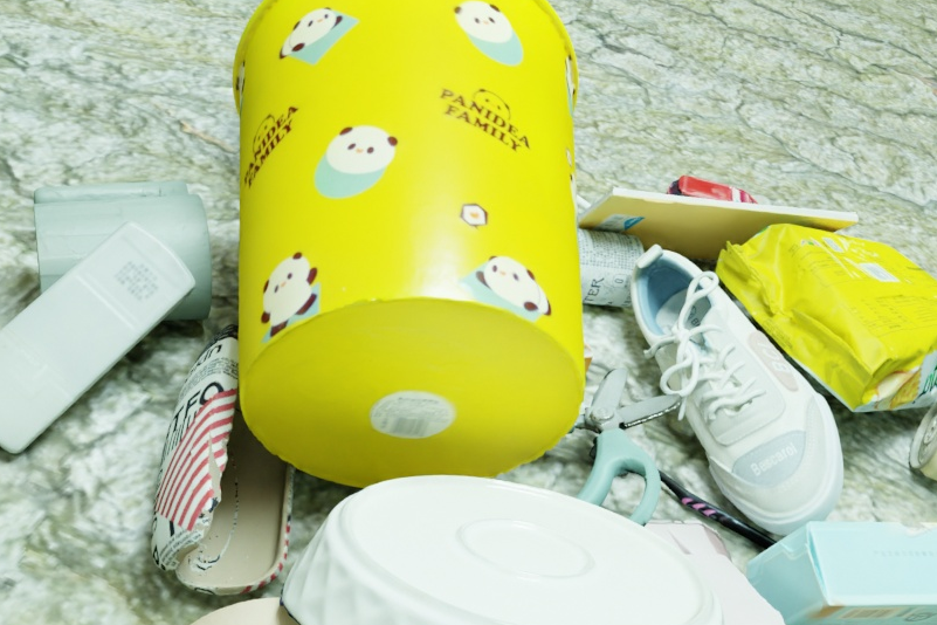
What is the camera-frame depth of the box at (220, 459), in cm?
61.1
